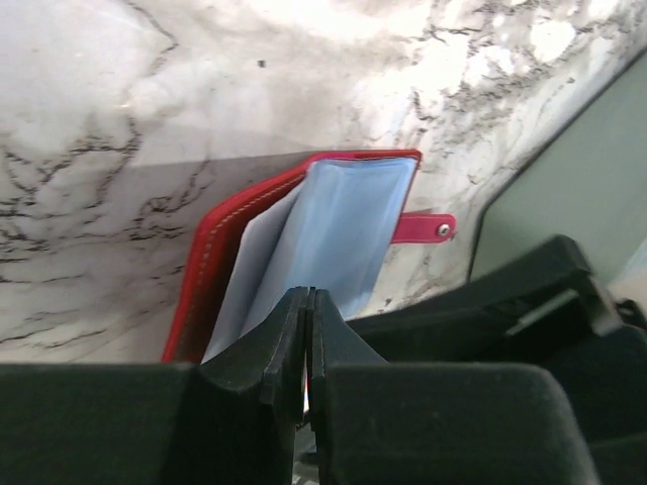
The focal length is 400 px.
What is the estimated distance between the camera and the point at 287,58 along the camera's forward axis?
5.02 inches

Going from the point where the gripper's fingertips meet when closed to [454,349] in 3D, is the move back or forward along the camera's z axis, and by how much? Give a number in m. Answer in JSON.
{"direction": "forward", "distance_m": 0.036}

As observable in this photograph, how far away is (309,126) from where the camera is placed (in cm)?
15.1

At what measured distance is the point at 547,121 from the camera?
336mm

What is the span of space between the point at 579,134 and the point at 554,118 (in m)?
0.04

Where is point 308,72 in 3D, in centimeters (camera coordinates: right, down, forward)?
(-0.6, -6.0, 13.6)

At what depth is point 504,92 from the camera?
0.25m

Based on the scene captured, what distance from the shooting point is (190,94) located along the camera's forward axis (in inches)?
4.41

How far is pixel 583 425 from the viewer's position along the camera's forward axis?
12.9cm

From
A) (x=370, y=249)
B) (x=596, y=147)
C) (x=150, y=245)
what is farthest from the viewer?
(x=596, y=147)

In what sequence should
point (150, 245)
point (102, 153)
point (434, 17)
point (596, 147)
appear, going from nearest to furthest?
point (102, 153) < point (150, 245) < point (434, 17) < point (596, 147)

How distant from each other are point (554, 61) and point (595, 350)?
0.23 meters

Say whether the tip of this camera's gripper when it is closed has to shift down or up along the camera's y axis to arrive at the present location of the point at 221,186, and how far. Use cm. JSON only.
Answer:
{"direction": "up", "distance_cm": 4.0}

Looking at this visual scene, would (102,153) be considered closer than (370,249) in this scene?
Yes

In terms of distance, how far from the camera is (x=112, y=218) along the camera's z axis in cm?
11.6

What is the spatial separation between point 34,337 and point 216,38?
0.10 meters

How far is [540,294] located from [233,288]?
0.13m

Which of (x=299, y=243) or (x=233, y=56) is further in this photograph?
(x=299, y=243)

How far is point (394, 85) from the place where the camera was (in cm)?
17.2

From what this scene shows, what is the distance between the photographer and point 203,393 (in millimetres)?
35

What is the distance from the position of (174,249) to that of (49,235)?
1.53 inches

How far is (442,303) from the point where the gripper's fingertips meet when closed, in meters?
0.07

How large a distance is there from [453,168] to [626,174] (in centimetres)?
16.9

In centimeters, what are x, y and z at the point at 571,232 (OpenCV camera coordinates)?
(18.4, -1.1, 29.5)

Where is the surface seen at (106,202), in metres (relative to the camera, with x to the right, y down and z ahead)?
(-0.063, -0.013, 0.112)

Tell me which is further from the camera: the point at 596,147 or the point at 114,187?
the point at 596,147

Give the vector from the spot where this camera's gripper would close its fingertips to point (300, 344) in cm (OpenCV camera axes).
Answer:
(0.0, 0.5, -5.3)
